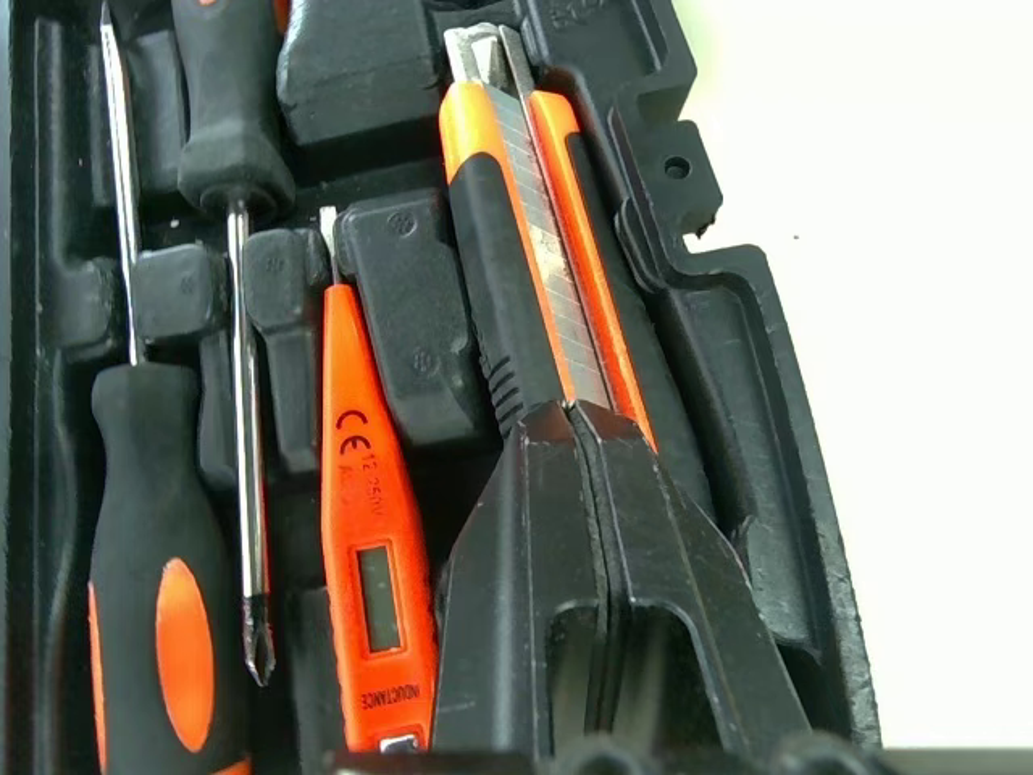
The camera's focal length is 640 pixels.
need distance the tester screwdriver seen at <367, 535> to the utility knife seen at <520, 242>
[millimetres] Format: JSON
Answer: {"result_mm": 58}
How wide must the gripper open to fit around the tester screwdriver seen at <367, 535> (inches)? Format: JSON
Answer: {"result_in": 0.6}
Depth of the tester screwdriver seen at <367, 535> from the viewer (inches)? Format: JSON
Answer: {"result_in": 4.3}
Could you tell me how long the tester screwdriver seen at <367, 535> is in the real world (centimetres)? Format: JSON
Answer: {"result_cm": 8.2}
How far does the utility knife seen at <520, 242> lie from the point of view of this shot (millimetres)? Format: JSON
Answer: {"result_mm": 115}
